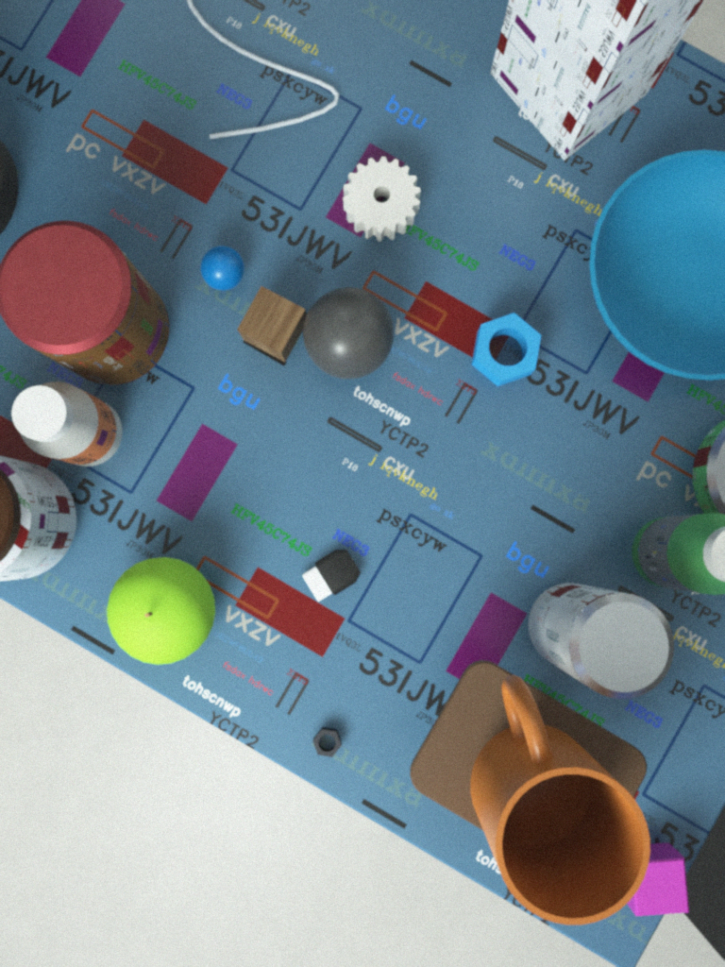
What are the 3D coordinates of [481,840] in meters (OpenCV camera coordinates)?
(0.075, 0.226, 0.611)

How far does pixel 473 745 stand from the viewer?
1.785 feet

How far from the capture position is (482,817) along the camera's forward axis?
0.485 metres

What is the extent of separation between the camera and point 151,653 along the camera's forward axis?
568 millimetres

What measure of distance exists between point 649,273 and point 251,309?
0.847 ft

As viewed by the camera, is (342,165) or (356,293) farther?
(342,165)

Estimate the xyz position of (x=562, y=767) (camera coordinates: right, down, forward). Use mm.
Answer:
(91, 129, 439)

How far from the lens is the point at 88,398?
565 mm

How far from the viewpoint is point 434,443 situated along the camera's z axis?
62.7 centimetres

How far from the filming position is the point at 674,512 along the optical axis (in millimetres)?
623

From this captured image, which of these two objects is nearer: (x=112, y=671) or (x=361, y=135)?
(x=361, y=135)

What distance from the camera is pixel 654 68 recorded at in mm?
588

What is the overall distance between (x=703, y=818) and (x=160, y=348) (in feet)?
1.492

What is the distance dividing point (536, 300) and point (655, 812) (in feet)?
1.101

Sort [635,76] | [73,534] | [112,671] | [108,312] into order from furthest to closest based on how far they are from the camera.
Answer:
1. [112,671]
2. [73,534]
3. [635,76]
4. [108,312]

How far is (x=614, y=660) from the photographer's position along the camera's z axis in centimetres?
48.5

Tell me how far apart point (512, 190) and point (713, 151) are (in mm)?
125
